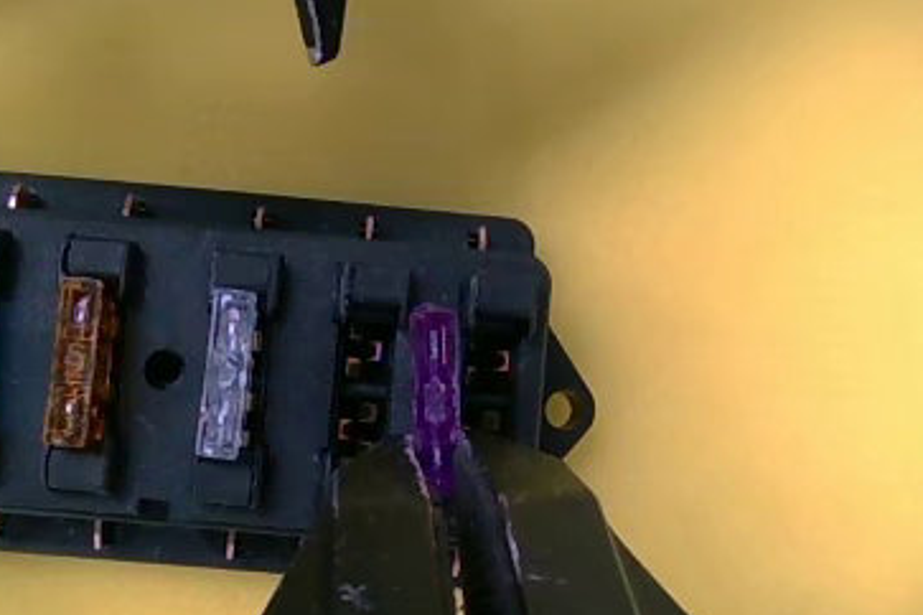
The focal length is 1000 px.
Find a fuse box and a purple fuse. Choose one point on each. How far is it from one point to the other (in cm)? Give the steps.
Fuse box: at (199, 351), depth ≈ 12.5 cm
Purple fuse: at (436, 331), depth ≈ 10.9 cm
Offset in the image plane ≈ 2.8 cm
Depth offset = 12.5 − 10.9 = 1.6 cm
Total distance = √(offset in the image plane² + depth offset²) = √(2.8² + 1.6²) = 3.2 cm
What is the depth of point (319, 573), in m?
0.07
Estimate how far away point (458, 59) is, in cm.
15.0
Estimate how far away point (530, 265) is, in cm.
12.8
